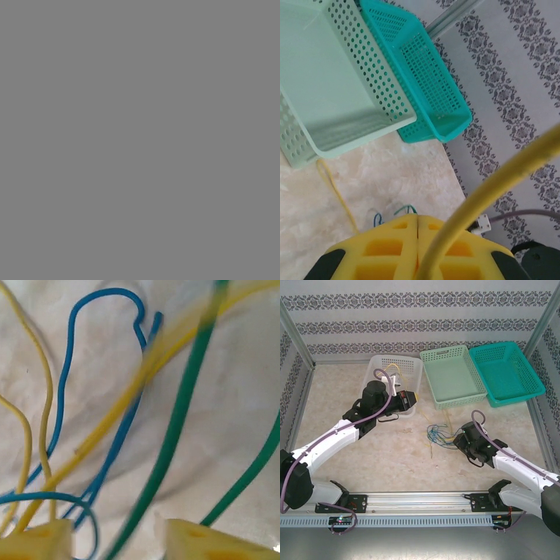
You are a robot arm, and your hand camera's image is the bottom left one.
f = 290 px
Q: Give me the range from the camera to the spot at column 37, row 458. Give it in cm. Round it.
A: About 16 cm.
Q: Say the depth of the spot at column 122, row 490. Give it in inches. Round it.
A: The camera is 6 in from the spot at column 122, row 490.
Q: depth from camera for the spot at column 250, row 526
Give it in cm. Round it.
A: Looks like 12 cm.
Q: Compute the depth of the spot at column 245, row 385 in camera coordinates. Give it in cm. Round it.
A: The camera is 12 cm from the spot at column 245, row 385.
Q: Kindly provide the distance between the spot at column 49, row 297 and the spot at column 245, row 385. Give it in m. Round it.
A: Around 0.11 m, point to point.
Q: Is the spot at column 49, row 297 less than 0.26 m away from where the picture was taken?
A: Yes
